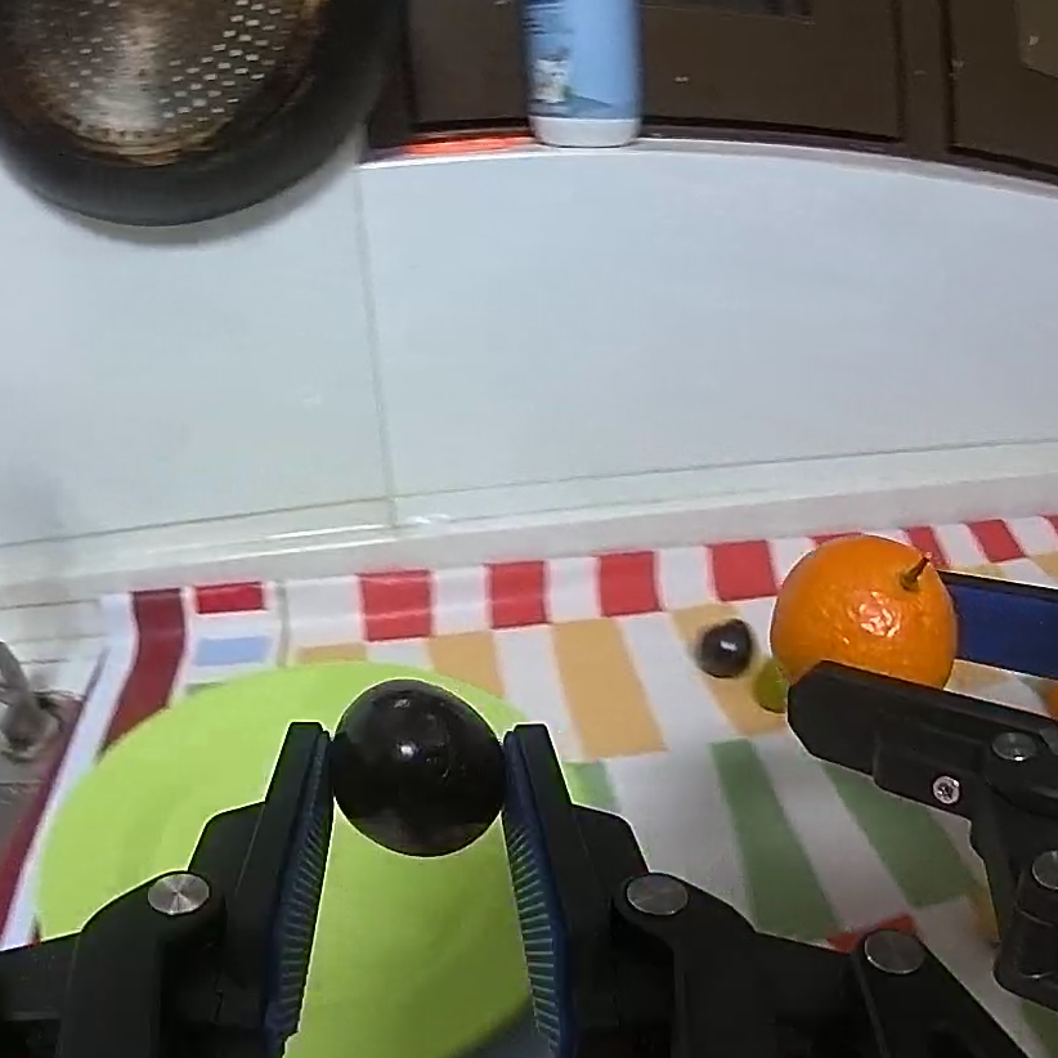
### Ignore everything else; how wide is the glossy dark round fruit at pixel column 413, row 761, in centimeters?
Roughly 2.7 centimeters.

### The glossy dark round fruit at pixel column 413, row 761 or the round lime-green plate at pixel column 413, row 953: which one is farther away from the camera?
The round lime-green plate.

